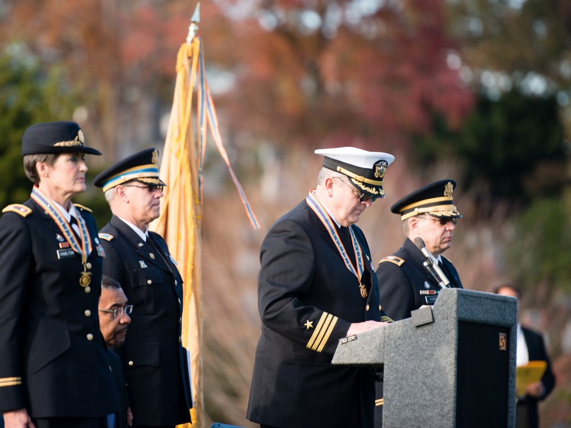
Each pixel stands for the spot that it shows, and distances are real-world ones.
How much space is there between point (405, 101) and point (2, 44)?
929 centimetres

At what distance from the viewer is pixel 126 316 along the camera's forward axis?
987cm

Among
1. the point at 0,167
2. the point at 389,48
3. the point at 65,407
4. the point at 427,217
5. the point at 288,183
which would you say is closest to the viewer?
the point at 65,407

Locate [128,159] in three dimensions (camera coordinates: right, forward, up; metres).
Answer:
(-0.91, 11.06, 0.32)

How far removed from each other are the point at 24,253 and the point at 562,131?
140 ft

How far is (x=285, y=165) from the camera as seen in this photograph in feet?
116

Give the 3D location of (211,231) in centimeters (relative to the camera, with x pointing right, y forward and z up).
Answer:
(-138, 3559, -34)

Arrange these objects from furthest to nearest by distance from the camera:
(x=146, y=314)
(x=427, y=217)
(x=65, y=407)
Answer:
(x=427, y=217), (x=146, y=314), (x=65, y=407)

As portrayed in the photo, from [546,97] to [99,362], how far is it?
1757 inches

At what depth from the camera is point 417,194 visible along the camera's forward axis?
12.4 metres

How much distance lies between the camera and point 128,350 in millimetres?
10428

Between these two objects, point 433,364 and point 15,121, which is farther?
point 15,121

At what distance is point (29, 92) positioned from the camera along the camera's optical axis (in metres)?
23.2

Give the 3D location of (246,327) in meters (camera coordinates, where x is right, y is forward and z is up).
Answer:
(-0.62, 30.37, -1.81)

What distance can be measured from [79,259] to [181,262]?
4.31 meters

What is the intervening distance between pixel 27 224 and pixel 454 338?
1.93m

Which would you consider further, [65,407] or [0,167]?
[0,167]

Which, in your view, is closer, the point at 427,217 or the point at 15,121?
the point at 427,217

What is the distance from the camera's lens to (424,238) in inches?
488

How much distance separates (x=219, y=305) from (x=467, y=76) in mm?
22516

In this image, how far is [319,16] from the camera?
44.8 metres

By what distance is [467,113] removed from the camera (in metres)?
48.7

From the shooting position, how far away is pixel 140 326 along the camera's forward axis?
34.4 ft
